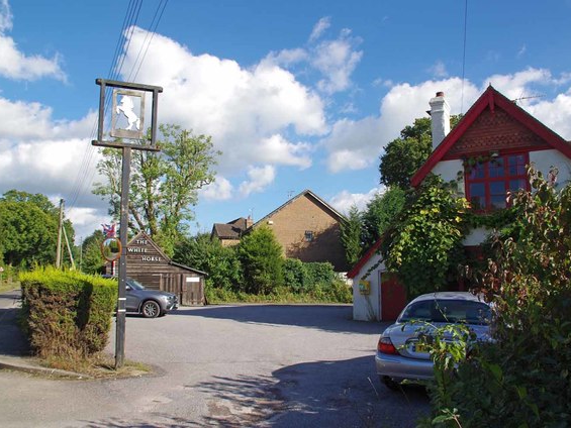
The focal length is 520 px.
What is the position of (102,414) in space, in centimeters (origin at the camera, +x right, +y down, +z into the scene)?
(-225, 247, 646)

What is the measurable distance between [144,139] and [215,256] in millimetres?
24850

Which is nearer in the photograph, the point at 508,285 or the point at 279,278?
the point at 508,285

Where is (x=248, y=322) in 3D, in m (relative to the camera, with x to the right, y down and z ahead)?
(-1.35, 3.91, 18.91)

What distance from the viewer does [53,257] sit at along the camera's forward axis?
7666 centimetres

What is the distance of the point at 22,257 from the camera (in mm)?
74555

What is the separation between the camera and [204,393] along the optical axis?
7.68 metres

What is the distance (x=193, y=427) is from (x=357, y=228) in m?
35.7

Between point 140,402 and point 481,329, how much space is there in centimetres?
458

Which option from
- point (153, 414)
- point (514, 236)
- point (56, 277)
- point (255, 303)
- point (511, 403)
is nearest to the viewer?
point (511, 403)

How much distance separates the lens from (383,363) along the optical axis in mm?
7029

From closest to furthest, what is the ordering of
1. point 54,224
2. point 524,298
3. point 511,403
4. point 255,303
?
point 511,403
point 524,298
point 255,303
point 54,224

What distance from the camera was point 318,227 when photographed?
164 ft

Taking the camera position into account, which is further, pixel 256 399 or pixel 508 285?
pixel 256 399

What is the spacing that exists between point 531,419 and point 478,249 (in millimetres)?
14288

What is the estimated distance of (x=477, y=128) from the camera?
16.6 metres

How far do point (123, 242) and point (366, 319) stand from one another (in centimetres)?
1216

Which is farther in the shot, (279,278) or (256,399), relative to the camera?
(279,278)

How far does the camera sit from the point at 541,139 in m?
15.7

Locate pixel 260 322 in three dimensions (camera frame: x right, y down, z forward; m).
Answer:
(-0.91, 3.91, 18.91)

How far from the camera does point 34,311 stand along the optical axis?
31.0ft

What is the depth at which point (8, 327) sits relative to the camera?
14.2 m

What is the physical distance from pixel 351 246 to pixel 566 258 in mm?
37470
